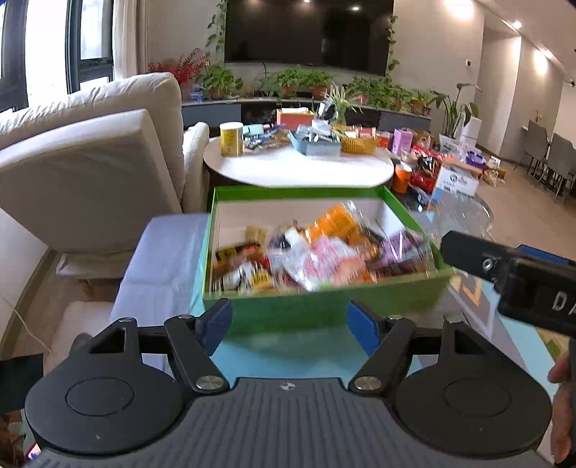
the camera and the spot at pixel (442,124) more than 380 centimeters apart? Reply YES or NO.
=> NO.
the camera and the spot at pixel (487,181) more than 400 centimeters apart? Reply YES or NO.
=> NO.
the camera and the spot at pixel (202,19) more than 70 centimeters apart? Reply YES or NO.
=> YES.
